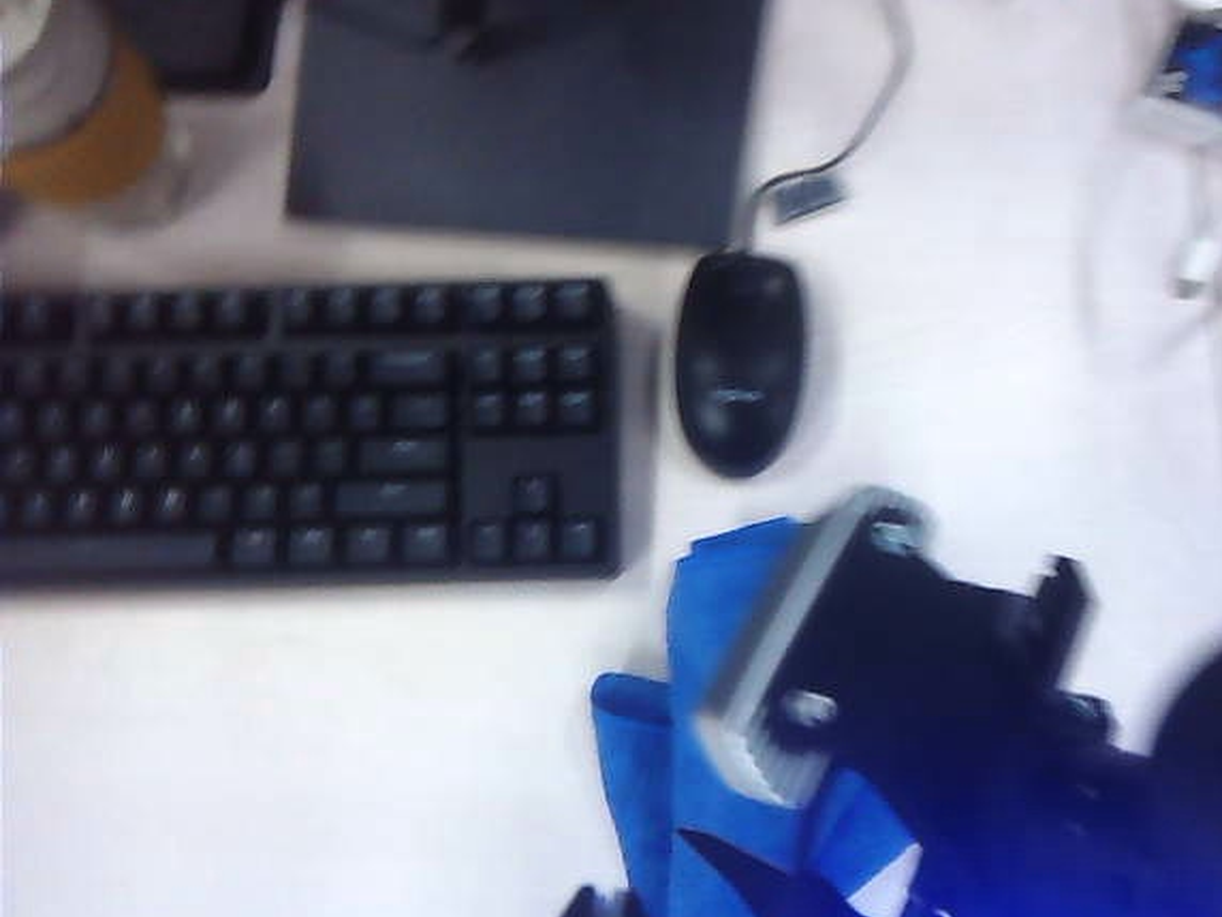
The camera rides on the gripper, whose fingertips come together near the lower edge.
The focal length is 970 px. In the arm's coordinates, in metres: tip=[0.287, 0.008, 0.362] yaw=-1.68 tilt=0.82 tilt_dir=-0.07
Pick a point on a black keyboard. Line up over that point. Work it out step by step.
Black keyboard: pixel (300, 424)
Where the gripper would land: (705, 850)
Error right in the picture ≈ -0.179 m
Error up in the picture ≈ 0.173 m
Picture right, in the arm's axes = (cos(yaw), sin(yaw)) = (cos(-1.68), sin(-1.68)) = (-0.109, -0.994)
Picture up, in the arm's axes = (-sin(yaw), cos(yaw)) = (0.994, -0.109)
Move = error right × picture right + error up × picture up = -0.179 × (-0.109, -0.994) + 0.173 × (0.994, -0.109) = (0.191, 0.159) m
New position = tip + move = (0.287, 0.008) + (0.191, 0.159) = (0.478, 0.167) m
Distance to move = √(0.191² + 0.159²) = 0.249 m
Lined up already (within 0.02 m)? 0.249 ≥ 0.02, so no
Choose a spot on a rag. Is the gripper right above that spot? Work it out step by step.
Rag: pixel (641, 744)
Where the gripper would land: (705, 850)
Error right in the picture ≈ -0.027 m
Error up in the picture ≈ 0.040 m
Picture right, in the arm's axes = (cos(yaw), sin(yaw)) = (cos(-1.68), sin(-1.68)) = (-0.109, -0.994)
Picture up, in the arm's axes = (-sin(yaw), cos(yaw)) = (0.994, -0.109)
Move = error right × picture right + error up × picture up = -0.027 × (-0.109, -0.994) + 0.040 × (0.994, -0.109) = (0.043, 0.022) m
New position = tip + move = (0.287, 0.008) + (0.043, 0.022) = (0.330, 0.030) m
Distance to move = √(0.043² + 0.022²) = 0.048 m
Lined up (within 0.02 m)? 0.048 ≥ 0.02, so no
